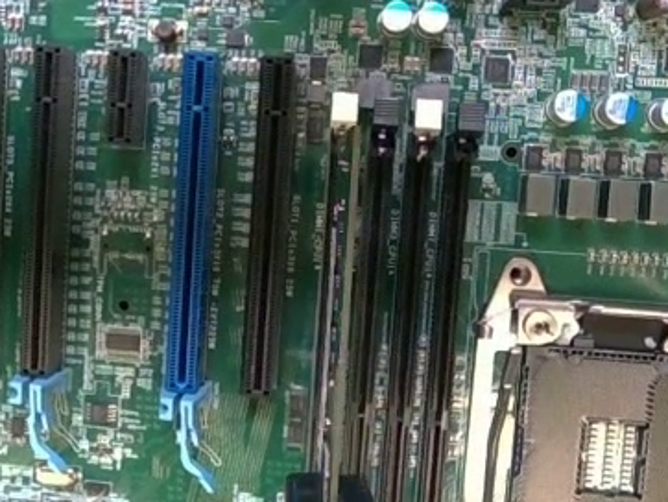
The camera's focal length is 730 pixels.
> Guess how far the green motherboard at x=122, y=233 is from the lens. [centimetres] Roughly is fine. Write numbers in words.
twenty centimetres
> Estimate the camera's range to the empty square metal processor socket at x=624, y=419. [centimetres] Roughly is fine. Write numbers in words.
twenty centimetres
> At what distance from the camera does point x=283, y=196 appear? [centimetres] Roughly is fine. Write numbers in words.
nineteen centimetres
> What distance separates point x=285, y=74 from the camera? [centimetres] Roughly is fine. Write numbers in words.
nineteen centimetres
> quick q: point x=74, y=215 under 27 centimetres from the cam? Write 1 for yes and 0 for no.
1
